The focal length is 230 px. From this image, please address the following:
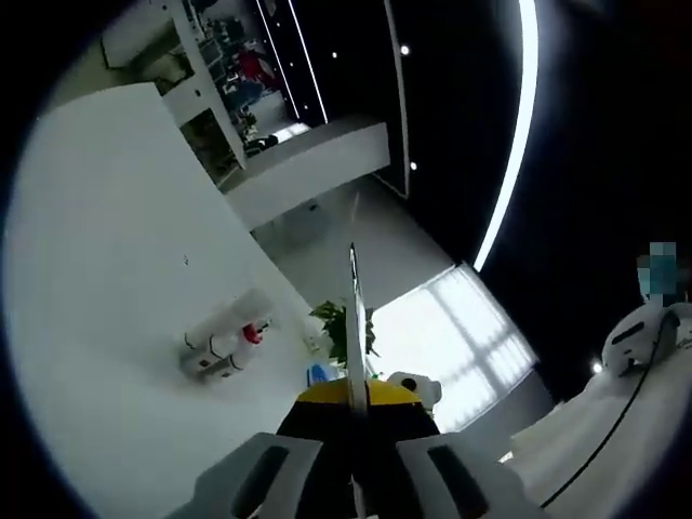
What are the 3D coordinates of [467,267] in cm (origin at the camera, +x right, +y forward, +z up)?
(149.8, 282.1, 9.2)

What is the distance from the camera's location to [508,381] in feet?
6.657

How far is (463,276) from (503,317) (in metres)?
0.772

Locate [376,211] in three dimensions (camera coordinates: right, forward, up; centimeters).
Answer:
(31.9, 345.8, 98.0)

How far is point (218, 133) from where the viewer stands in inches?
87.97

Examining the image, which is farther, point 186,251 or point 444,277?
point 444,277

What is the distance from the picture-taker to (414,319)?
8.536 feet

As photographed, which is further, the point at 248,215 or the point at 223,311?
the point at 248,215

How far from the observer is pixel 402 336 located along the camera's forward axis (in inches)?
99.22

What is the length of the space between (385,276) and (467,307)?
1.122 meters

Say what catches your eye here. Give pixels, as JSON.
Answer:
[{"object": "silver foil sachet", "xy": [353, 314]}, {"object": "white table", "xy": [97, 282]}]

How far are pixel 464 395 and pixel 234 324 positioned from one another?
2.572 metres

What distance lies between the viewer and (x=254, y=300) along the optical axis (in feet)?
0.923

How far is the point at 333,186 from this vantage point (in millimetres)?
2878

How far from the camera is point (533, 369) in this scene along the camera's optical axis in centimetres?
201.8

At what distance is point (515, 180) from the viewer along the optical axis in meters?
1.320

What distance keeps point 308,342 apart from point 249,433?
75.0 centimetres

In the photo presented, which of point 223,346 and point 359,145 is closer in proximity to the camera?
point 223,346
